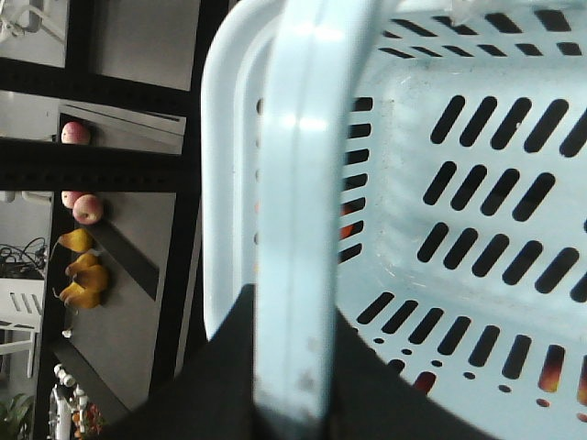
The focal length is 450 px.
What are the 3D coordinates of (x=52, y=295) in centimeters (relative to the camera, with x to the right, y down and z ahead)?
(-75.3, 30.6, 148.9)

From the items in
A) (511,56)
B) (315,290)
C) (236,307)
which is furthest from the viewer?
(511,56)

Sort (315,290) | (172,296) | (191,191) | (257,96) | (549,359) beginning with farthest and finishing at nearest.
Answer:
(172,296) > (191,191) > (549,359) > (257,96) > (315,290)

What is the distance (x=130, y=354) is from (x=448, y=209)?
1.092m

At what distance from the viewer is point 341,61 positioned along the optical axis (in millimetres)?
72

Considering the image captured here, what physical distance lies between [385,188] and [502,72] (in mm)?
101

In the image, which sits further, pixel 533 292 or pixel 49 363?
pixel 49 363

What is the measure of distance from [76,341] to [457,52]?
1533 millimetres

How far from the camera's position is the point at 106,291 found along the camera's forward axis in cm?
130.2

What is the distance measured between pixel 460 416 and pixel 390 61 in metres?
0.193

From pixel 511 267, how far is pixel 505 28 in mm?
152

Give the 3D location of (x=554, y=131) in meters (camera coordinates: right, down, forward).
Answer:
(0.150, -0.039, 0.256)

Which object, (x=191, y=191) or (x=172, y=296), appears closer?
(x=191, y=191)

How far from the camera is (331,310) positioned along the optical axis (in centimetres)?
7.4

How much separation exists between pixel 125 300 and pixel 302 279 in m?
1.242

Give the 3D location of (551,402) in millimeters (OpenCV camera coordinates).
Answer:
(132, 100, 227)

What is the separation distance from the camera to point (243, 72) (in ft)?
0.663

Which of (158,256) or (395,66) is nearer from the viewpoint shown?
(395,66)

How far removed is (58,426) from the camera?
1.412 meters

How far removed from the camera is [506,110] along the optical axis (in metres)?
0.268

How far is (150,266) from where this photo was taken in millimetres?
1112

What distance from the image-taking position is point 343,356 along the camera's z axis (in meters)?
0.080

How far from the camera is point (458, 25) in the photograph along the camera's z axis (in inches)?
7.48
